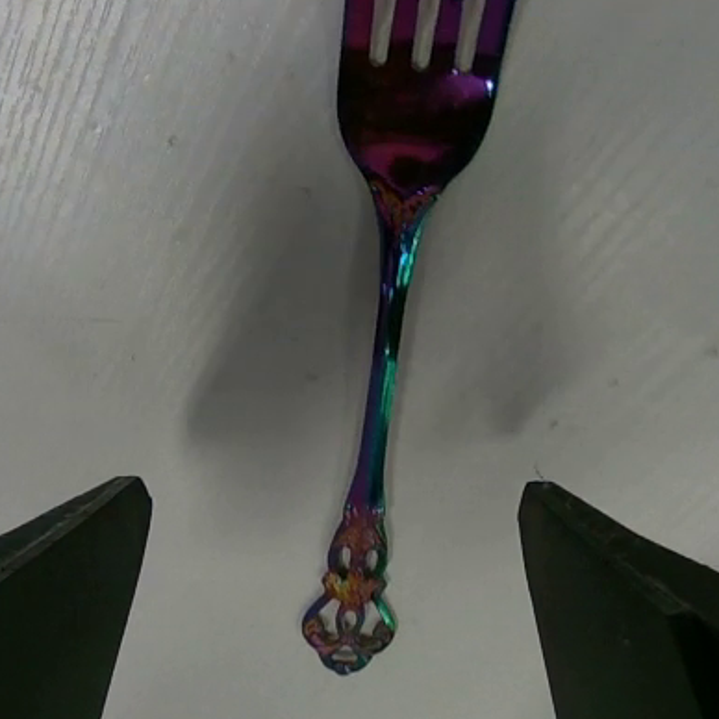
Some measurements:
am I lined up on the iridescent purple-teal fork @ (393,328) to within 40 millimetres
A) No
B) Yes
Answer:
B
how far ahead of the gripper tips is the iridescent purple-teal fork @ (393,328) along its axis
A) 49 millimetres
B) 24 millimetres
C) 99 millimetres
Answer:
B
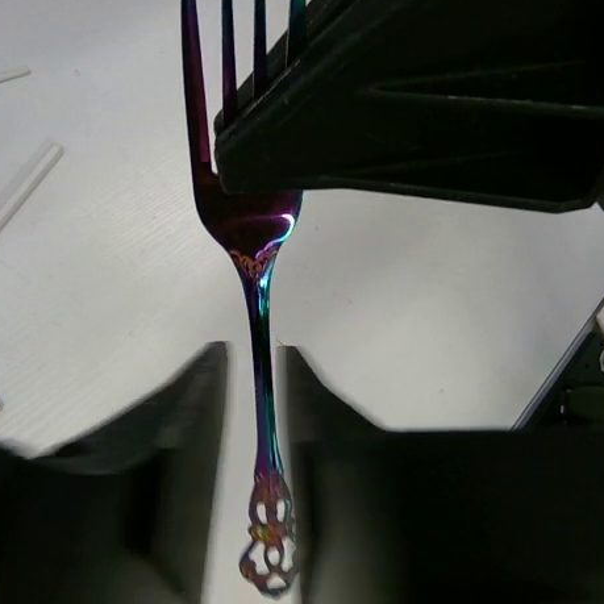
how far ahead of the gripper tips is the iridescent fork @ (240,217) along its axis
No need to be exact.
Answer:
11 millimetres.
